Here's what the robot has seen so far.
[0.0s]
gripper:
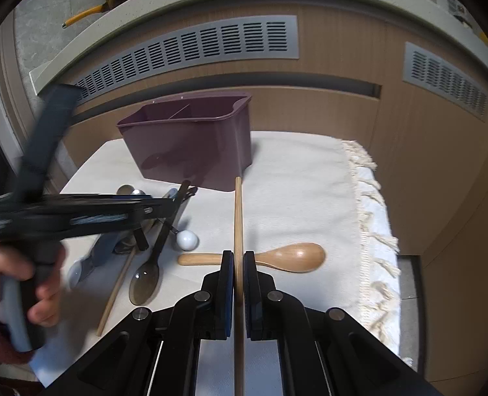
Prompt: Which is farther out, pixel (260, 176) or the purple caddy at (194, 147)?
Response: Pixel (260, 176).

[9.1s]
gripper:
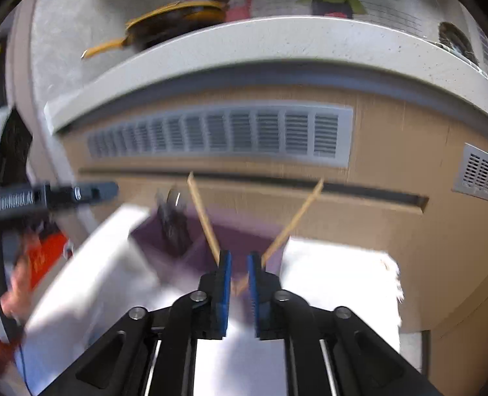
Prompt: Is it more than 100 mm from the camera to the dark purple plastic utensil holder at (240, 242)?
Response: Yes.

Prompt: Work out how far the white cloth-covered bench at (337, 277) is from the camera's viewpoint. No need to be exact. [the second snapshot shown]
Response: About 256 mm.

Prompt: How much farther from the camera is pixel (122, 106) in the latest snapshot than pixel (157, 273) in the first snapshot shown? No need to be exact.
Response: 125 mm.

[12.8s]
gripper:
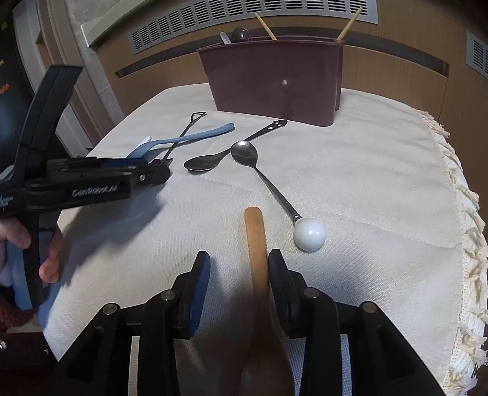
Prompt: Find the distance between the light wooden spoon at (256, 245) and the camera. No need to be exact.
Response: About 127 mm.

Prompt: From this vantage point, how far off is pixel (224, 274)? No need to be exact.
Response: About 121 mm.

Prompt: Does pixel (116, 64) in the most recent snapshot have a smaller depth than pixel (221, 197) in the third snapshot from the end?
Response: No.

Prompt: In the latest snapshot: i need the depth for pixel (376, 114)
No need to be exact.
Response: About 222 mm.

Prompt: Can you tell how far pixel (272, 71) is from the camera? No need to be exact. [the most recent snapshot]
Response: About 193 mm.

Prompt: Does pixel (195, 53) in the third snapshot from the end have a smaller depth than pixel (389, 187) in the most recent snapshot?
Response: No.

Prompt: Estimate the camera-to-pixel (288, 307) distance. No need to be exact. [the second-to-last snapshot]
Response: About 73 mm.

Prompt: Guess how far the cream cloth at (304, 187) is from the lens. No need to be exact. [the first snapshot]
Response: About 250 mm.

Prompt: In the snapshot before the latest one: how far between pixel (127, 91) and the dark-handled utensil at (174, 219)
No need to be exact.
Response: About 228 mm.

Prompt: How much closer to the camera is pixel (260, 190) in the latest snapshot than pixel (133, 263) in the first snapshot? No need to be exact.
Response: 29 mm.

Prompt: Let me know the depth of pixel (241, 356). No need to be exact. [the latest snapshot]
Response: About 85 mm.

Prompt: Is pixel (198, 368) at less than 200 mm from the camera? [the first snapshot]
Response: Yes.

